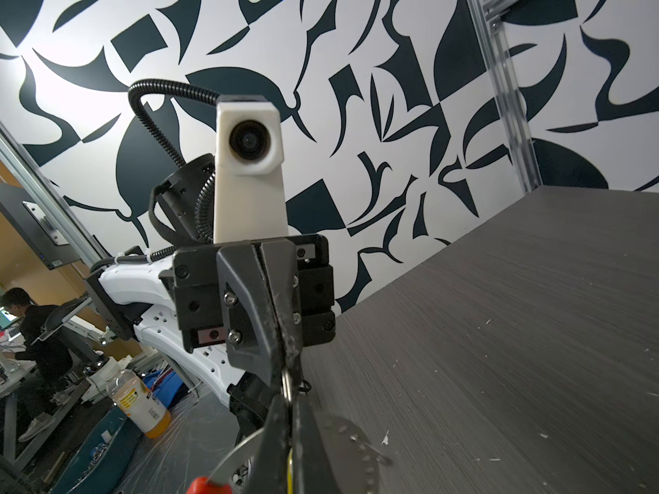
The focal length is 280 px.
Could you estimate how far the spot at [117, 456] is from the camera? About 55.4cm.
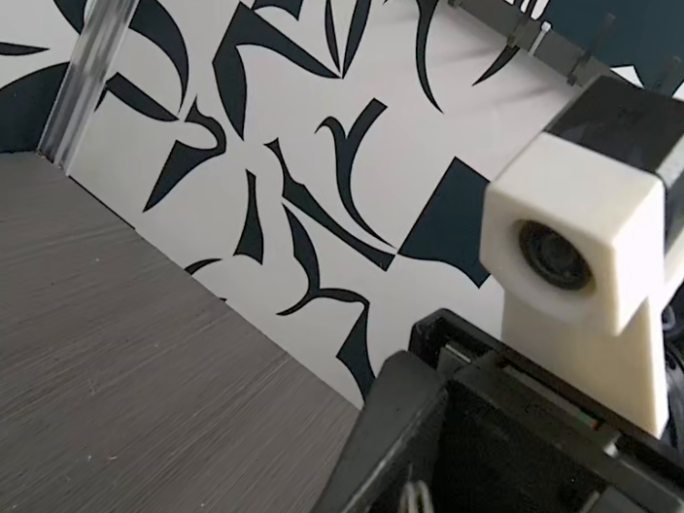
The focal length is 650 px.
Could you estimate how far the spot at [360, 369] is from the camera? About 85.2cm.
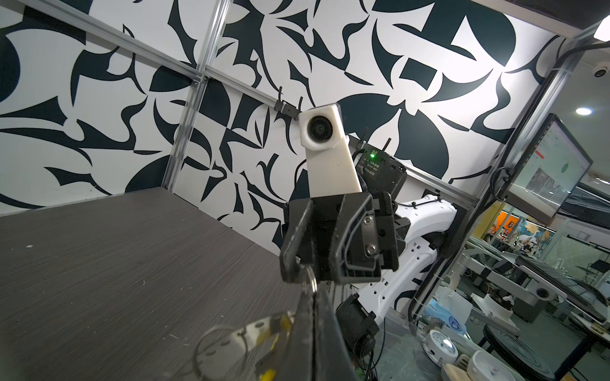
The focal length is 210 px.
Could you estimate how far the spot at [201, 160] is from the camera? About 83.8cm.
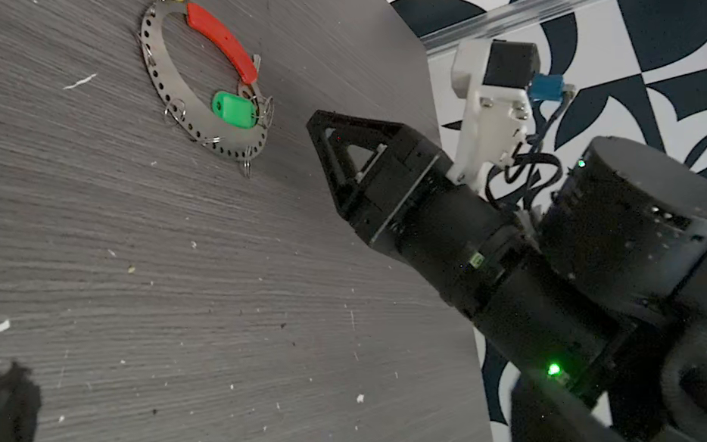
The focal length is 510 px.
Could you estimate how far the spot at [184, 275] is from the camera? About 29.7cm.
